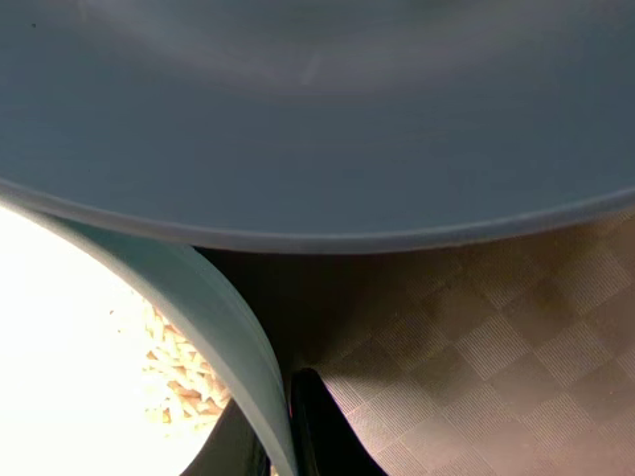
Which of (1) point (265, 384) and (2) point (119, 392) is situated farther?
(2) point (119, 392)

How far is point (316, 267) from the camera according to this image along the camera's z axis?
0.098m

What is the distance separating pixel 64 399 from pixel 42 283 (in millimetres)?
30

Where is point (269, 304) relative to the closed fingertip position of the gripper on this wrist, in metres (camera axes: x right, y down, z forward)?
(-0.003, -0.018, 0.006)

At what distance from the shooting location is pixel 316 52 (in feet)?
0.276

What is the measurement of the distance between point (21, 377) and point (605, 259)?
13.3 cm

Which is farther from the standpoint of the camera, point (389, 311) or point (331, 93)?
point (389, 311)

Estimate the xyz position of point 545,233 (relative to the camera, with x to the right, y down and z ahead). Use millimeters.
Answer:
(49, -1, 96)

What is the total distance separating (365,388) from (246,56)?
0.079 m

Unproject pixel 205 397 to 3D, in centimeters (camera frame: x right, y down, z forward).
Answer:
(-2.4, 3.5, 9.1)

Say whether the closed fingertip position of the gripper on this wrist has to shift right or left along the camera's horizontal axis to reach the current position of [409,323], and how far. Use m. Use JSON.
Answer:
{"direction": "right", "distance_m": 0.030}

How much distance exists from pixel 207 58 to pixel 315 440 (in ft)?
0.232

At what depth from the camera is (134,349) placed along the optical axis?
90 mm

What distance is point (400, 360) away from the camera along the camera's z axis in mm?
103

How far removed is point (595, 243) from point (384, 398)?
58 mm

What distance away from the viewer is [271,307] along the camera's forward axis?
0.101 meters

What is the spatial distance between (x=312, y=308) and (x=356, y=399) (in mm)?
26

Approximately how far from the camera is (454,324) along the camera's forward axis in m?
0.101

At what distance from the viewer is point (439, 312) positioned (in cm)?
10.0

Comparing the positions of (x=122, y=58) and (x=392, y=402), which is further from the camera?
(x=392, y=402)

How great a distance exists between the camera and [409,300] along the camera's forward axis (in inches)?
3.92

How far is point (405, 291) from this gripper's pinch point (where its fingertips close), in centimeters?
3.6

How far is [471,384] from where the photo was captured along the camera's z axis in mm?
104

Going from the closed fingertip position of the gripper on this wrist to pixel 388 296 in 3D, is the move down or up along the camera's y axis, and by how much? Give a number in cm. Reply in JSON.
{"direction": "up", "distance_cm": 2.1}

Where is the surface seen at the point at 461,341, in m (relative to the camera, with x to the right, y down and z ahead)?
(0.033, 0.024, 0.102)
